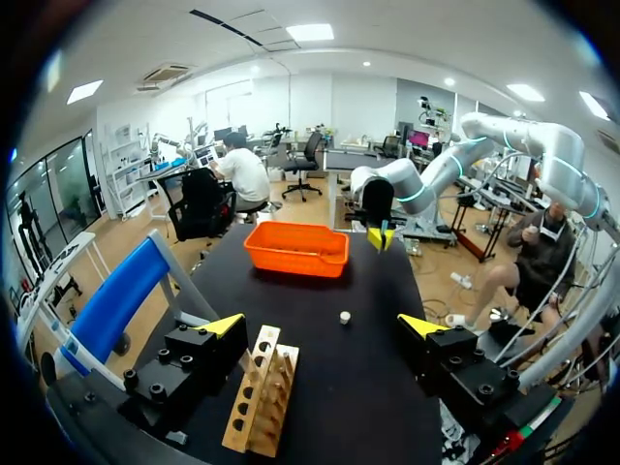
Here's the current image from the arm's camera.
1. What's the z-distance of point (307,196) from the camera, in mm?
3123 mm.
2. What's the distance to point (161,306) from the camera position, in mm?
1276 mm.
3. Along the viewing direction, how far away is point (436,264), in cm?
178.7 cm.
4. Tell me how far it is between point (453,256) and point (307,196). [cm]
222.7 cm.
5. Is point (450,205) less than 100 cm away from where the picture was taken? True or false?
False.
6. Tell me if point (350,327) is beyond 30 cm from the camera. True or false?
True.
